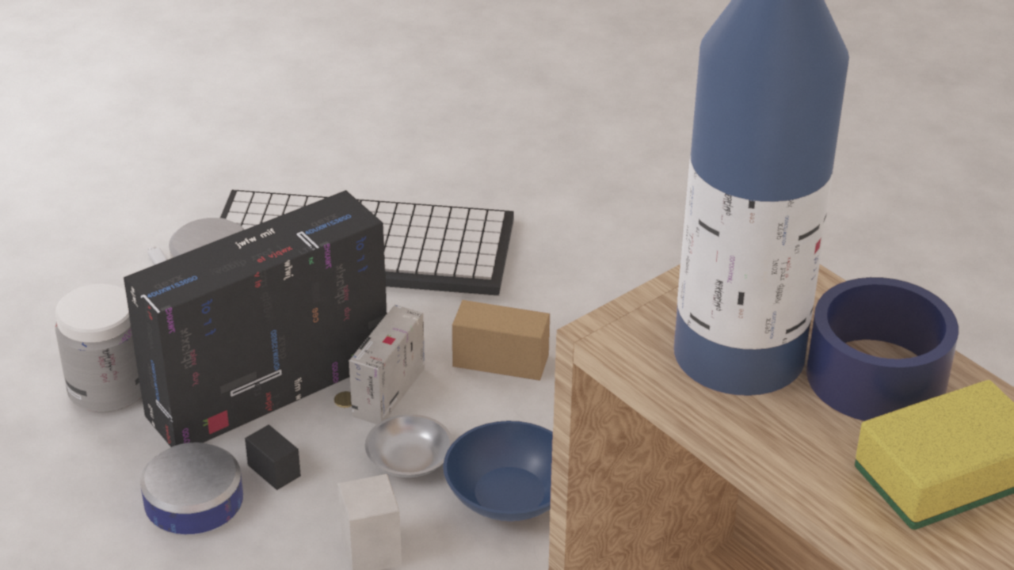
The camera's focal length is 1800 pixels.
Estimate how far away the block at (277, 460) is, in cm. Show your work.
Physical size ≈ 5.7 cm
Edges: (248, 435), (297, 478)
Apparent size = √((297 − 248)² + (478 − 435)²) = 65 px
Depth = focal length × physical size / apparent size = 1800 × 5.7 / 65 = 157.8 cm
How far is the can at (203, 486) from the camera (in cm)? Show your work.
Physical size ≈ 8.4 cm
Edges: (141, 496), (242, 481)
Apparent size = √((242 − 141)² + (496 − 481)²) = 102 px
Depth = focal length × physical size / apparent size = 1800 × 8.4 / 102 = 148.2 cm
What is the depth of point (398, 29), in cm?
219.2
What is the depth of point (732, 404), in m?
1.167
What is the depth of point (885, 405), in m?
1.144
